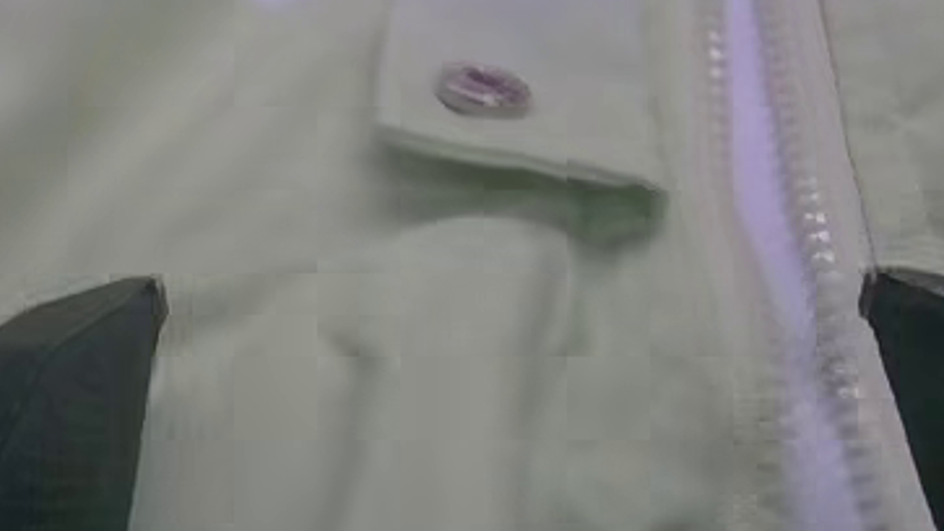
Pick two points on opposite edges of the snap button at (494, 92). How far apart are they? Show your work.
Physical size ≈ 1.2 cm
Edges: (435, 92), (529, 92)
Size in the image = 529 − 435 = 94 px
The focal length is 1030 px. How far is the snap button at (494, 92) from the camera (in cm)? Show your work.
Depth = focal length × physical size ÷ size in the image = 1030 × 1.2 ÷ 94 = 13.1 cm
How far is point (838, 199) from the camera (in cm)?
12.6
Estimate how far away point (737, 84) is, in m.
0.137
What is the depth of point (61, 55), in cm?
12.3
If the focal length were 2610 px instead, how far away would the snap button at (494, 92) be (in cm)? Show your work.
Depth = focal length × physical size ÷ size in the image = 2610 × 1.2 ÷ 94 = 33.3 cm
